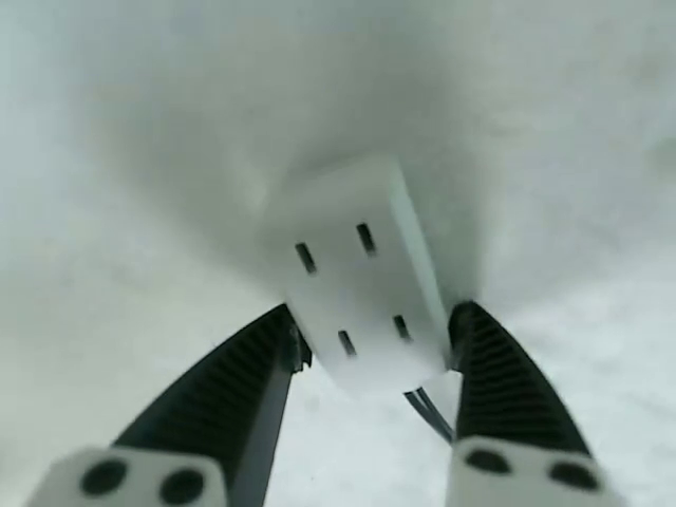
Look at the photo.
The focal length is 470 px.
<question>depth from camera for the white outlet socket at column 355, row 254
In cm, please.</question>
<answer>10.0 cm.</answer>
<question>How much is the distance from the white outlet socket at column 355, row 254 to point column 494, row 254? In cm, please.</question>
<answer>3.1 cm.</answer>
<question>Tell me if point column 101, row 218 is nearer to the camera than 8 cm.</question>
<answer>Nope.</answer>
